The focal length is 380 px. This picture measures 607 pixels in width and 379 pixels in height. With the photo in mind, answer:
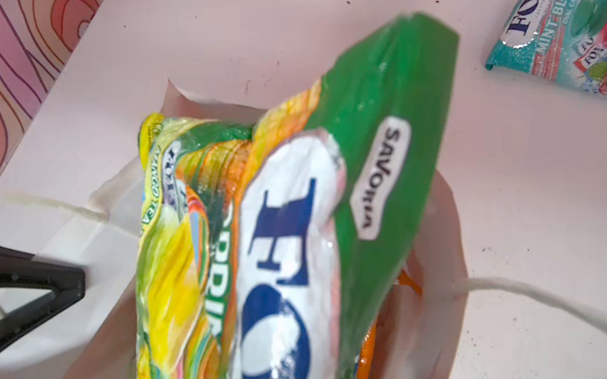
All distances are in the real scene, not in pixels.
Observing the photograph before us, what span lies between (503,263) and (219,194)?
362 millimetres

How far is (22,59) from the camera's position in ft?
1.833

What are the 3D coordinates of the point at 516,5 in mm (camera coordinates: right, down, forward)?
(233, -190, 437)

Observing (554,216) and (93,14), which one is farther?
(93,14)

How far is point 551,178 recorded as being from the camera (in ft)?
1.336

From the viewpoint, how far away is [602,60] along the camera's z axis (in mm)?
409

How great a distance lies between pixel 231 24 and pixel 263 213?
527mm

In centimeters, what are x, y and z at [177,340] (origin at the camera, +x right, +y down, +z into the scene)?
(-3.9, 4.3, 11.4)

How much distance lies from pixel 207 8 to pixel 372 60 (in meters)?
0.553

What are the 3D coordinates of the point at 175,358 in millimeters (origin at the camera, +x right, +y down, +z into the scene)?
(-39, 48, 114)

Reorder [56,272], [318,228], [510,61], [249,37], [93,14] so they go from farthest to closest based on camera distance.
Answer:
[93,14] > [249,37] > [510,61] > [56,272] > [318,228]

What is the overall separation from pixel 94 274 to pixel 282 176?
18.2cm

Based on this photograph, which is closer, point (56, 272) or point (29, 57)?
point (56, 272)

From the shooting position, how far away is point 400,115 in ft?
0.245

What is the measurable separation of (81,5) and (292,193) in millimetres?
737

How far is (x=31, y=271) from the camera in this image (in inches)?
6.77

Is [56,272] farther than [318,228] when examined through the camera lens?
Yes

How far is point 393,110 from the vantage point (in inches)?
2.91

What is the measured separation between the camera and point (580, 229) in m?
0.389

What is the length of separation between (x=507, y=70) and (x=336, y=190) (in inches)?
18.12

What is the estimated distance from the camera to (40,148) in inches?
20.54

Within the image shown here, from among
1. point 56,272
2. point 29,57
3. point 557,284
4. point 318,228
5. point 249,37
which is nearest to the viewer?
point 318,228

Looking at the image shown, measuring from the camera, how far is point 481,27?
18.54 inches
